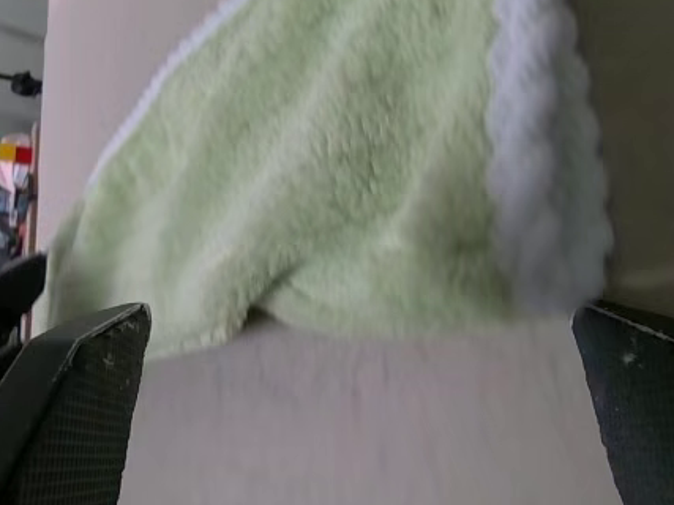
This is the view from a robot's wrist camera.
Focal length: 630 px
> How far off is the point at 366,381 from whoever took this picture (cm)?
Roughly 14.2 cm from the viewpoint.
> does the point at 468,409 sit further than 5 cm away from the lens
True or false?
True.
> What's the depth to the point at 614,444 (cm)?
It's roughly 8.4 cm from the lens.
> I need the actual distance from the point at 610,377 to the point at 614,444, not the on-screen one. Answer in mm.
Roughly 9 mm.
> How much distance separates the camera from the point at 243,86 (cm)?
Close to 16.9 cm.
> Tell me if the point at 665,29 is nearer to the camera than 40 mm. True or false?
False.
